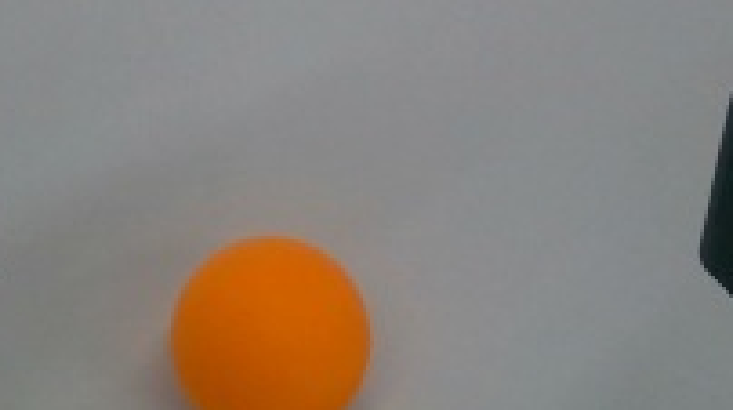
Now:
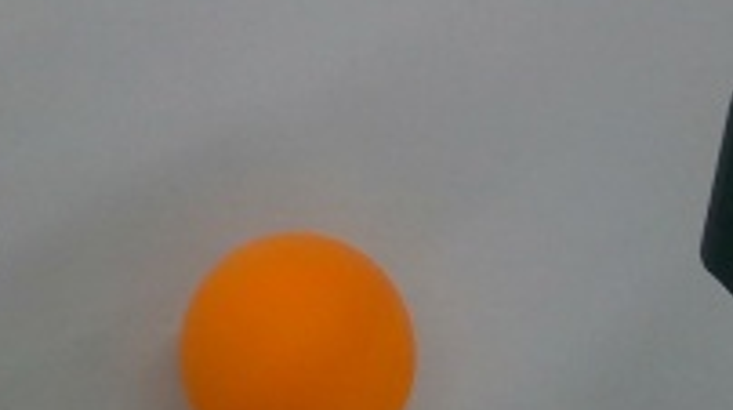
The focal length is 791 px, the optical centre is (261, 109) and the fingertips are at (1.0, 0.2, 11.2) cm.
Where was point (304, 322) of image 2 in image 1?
[275, 314]
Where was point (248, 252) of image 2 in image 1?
[226, 254]
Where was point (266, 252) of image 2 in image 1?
[242, 254]
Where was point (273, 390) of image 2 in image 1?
[251, 372]
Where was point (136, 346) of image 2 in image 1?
[129, 343]
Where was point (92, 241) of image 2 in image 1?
[87, 248]
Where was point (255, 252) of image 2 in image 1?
[232, 254]
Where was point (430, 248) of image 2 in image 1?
[391, 251]
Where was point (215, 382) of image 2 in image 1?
[201, 368]
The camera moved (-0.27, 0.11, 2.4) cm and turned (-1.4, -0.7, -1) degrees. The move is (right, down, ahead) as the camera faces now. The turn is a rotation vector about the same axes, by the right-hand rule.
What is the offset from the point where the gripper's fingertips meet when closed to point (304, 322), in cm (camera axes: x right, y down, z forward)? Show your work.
Same point in image 1: (275, 314)
Lens distortion: small
Without the rotation = (275, 314) rotated by (1.4, 0.7, 1) degrees = (281, 294)
Disparity in y = 294 − 322 = -28 px
Pixels from centre = 294 − 109 = 185 px
Depth = (focal length × move down − pixels from centre × move ahead) / disparity = (791 × 0.11 − 185 × 2.4) / (-28) = (87.01 − 444) / (-28) = -356.99 / (-28) = 12.7 cm
Right of the camera = (x − centre x) × depth / focal length = (304 − 261) × 12.7 / 791 = 0.7 cm
Down from the camera = (y − centre y) × depth / focal length = (322 − 109) × 12.7 / 791 = 3.4 cm
Offset = (right, down, depth) − fingertips = (0.7, 3.4, 12.7) − (1.0, 0.2, 11.2) = (-0.3, 3.2, 1.5) cm
Would the fingertips close on that exact spot? no
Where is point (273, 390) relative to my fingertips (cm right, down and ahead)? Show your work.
Same point in image 1: (251, 372)
Lens distortion: small
Without the rotation = (251, 372) rotated by (1.4, 0.7, 1) degrees = (256, 351)
Disparity in y = 351 − 390 = -39 px
Pixels from centre = 351 − 109 = 242 px
Depth = (focal length × move down − pixels from centre × move ahead) / disparity = (791 × 0.11 − 242 × 2.4) / (-39) = (87.01 − 580.8) / (-39) = -493.79 / (-39) = 12.7 cm
Right of the camera = (x − centre x) × depth / focal length = (273 − 261) × 12.7 / 791 = 0.2 cm
Down from the camera = (y − centre y) × depth / focal length = (390 − 109) × 12.7 / 791 = 4.5 cm
Offset = (right, down, depth) − fingertips = (0.2, 4.5, 12.7) − (1.0, 0.2, 11.2) = (-0.8, 4.3, 1.5) cm
Would the fingertips close on that exact spot? no
